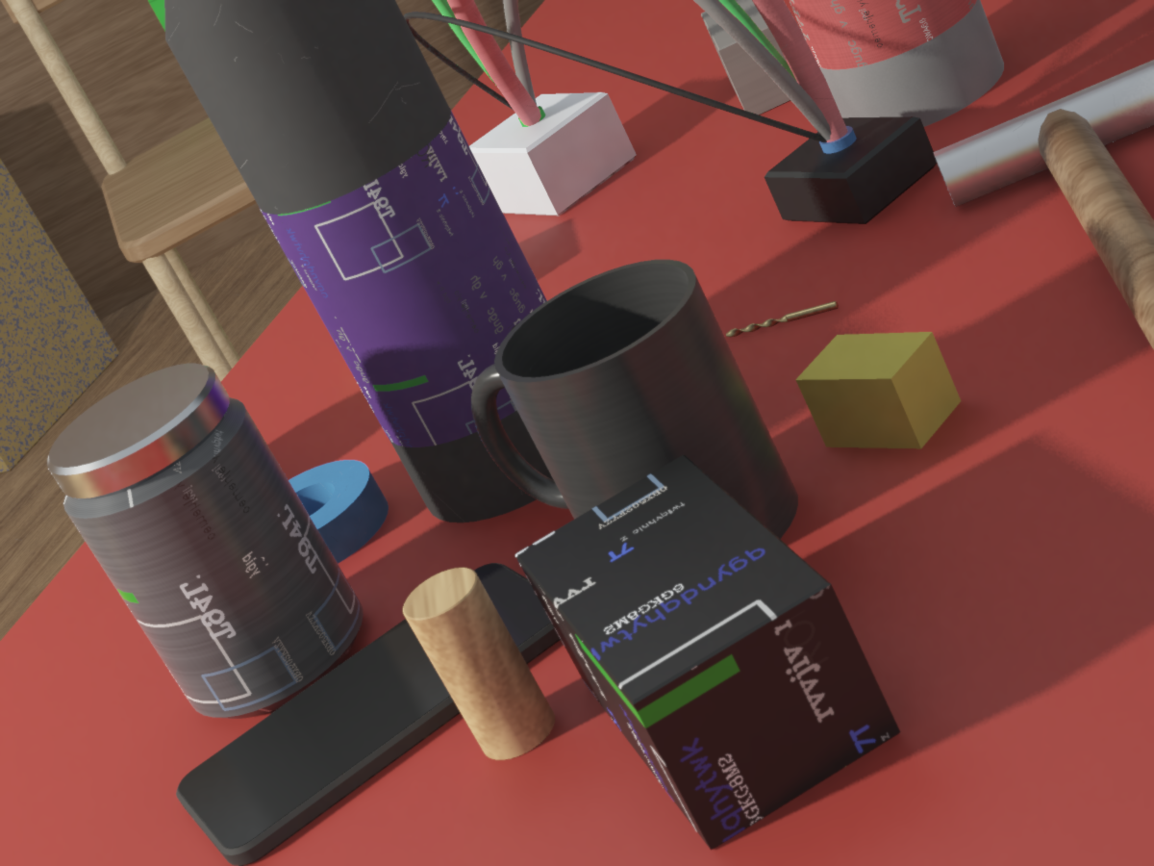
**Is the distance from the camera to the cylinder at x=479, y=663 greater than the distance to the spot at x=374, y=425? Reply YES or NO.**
NO

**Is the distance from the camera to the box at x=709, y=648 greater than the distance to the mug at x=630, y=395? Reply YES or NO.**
NO

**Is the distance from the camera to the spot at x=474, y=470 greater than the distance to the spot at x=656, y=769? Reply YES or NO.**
YES

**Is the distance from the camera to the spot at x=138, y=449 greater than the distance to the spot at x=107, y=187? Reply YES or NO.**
NO

